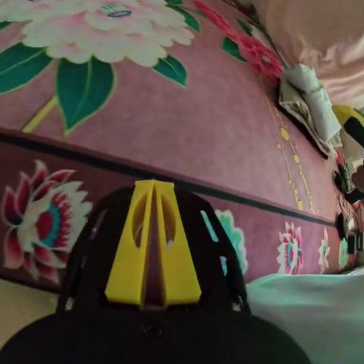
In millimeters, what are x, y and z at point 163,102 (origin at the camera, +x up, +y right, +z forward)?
(177, -38, 401)

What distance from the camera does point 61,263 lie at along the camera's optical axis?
225 mm

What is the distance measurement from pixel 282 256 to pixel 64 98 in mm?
637

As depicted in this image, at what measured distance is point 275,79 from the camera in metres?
0.830

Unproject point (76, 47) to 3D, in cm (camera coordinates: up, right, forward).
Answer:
(33.0, -24.2, 33.9)

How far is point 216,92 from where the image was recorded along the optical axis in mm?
516

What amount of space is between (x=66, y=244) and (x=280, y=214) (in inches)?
20.41

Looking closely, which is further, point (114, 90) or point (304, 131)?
point (304, 131)

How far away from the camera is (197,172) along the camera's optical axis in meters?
0.384

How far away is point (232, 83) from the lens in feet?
1.924

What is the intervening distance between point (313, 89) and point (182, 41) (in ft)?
1.868

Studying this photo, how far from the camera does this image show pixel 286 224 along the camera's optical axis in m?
0.498

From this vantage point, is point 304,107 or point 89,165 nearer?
point 89,165

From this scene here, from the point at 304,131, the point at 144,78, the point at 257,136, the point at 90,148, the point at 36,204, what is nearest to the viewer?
the point at 36,204

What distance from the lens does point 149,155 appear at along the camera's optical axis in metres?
0.341

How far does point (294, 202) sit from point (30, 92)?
0.743m

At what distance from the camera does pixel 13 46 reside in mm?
257
